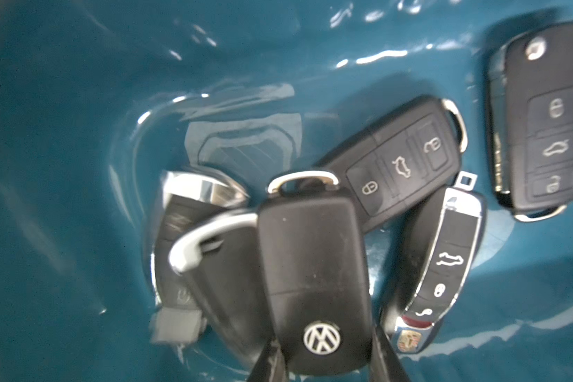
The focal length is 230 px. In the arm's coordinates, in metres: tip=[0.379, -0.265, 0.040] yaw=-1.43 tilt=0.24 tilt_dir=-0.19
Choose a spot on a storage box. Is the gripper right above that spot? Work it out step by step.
Storage box: at (72, 137)
Going straight down, the gripper lands at: (319, 304)
Gap right in the picture ≈ -0.079 m
Gap up in the picture ≈ 0.073 m
Picture right, in the arm's axes = (cos(yaw), sin(yaw)) = (cos(-1.43), sin(-1.43)) = (0.140, -0.990)
Picture up, in the arm's axes = (-sin(yaw), cos(yaw)) = (0.990, 0.140)
Move = gap right · picture right + gap up · picture up = -0.079 · (0.140, -0.990) + 0.073 · (0.990, 0.140) = (0.061, 0.088) m
Goal = tip + move = (0.379, -0.265) + (0.061, 0.088) = (0.440, -0.177) m
Length of the move = √(0.061² + 0.088²) = 0.107 m
Lined up (within 0.02 m)? 0.107 ≥ 0.02, so no
